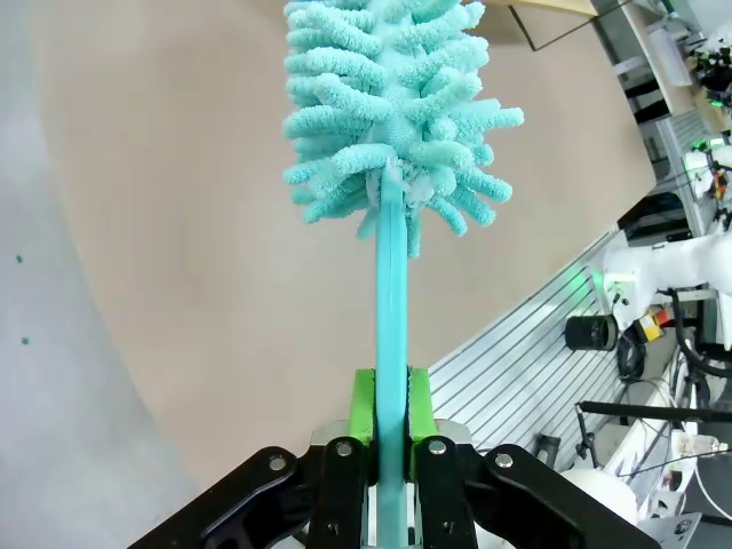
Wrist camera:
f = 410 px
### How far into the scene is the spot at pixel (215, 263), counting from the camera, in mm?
389

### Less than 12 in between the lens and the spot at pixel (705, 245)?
nope

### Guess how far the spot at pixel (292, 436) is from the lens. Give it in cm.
41.0

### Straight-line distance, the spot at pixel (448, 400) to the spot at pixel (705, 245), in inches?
26.8

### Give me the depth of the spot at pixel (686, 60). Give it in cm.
157.7

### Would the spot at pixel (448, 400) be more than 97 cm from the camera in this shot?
nope

